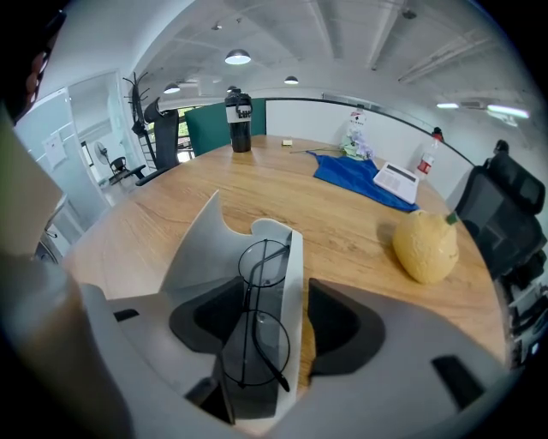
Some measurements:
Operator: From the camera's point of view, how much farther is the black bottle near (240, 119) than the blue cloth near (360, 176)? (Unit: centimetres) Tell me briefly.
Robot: By about 6.2 cm.
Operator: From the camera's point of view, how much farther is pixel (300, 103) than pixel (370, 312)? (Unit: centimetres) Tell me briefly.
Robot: By about 47.8 cm.
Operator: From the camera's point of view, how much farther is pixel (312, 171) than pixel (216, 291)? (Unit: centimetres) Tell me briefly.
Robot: By about 24.4 cm.
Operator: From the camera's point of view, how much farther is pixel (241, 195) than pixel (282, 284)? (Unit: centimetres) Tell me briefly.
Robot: By about 10.9 cm.
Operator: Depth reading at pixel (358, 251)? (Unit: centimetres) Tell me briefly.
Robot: 14.6 cm, roughly.
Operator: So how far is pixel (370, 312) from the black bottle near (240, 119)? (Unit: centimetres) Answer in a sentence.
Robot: That's roughly 48.7 cm.
